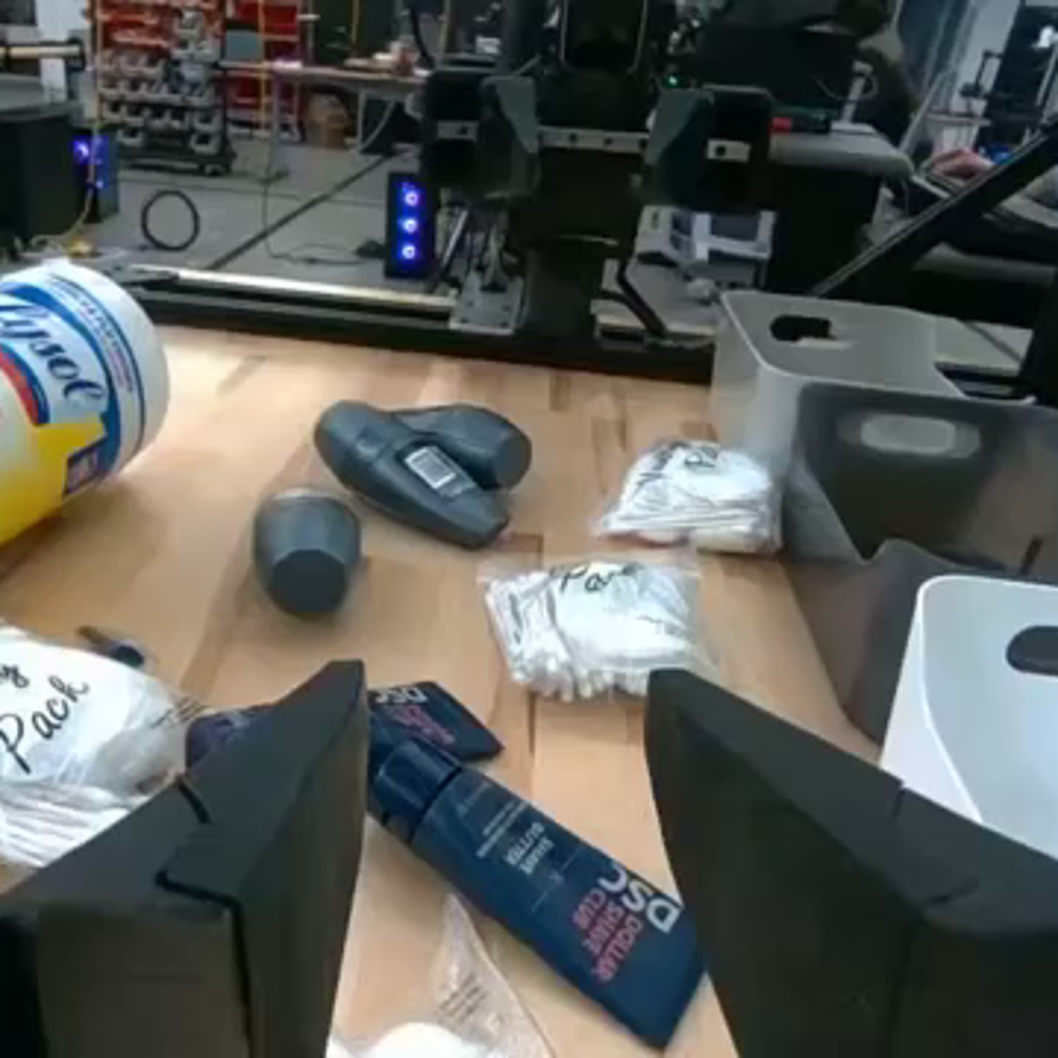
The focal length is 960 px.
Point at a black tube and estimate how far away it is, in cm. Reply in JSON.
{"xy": [536, 865], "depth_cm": 26.8}
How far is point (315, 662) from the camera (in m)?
0.38
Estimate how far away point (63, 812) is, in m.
0.26
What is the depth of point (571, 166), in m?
0.52
